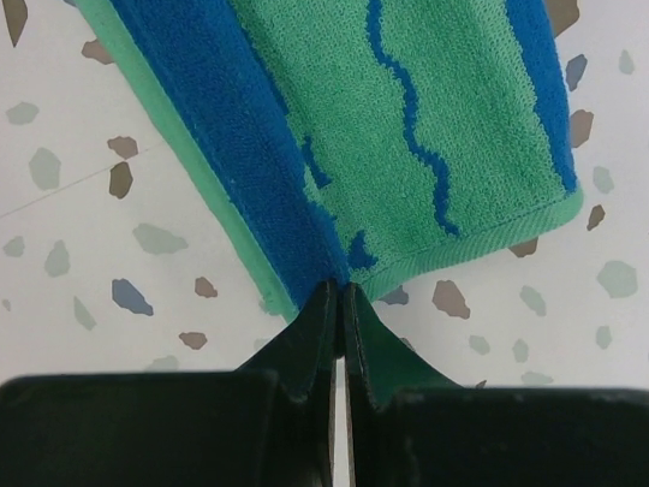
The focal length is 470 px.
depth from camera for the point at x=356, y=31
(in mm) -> Around 147 millimeters.
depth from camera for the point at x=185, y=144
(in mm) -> Around 166 millimeters.
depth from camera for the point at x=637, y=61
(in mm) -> Around 158 millimeters.
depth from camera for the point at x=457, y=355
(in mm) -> Around 199 millimeters.
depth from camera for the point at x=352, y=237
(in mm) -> Around 169 millimeters.
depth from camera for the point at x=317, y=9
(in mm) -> Around 146 millimeters.
